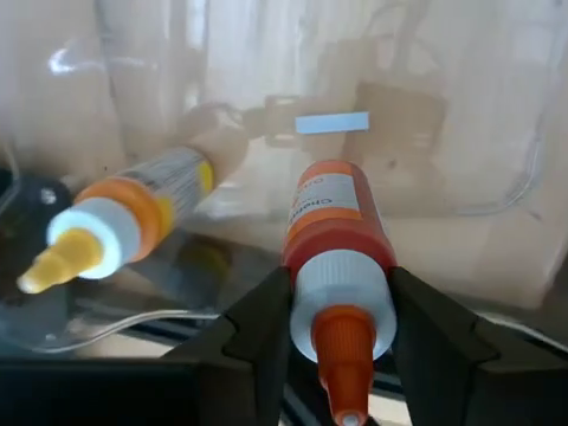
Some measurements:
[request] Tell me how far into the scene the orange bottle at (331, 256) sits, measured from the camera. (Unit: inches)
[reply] 3.8 inches
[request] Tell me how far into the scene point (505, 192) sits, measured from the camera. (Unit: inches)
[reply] 8.1 inches
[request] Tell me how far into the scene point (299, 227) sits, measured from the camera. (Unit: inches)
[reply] 4.6 inches
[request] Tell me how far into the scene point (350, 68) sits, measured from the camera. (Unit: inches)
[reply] 7.6 inches
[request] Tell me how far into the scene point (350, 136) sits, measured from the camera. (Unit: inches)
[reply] 8.1 inches
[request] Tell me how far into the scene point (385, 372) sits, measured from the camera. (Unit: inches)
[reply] 9.4 inches
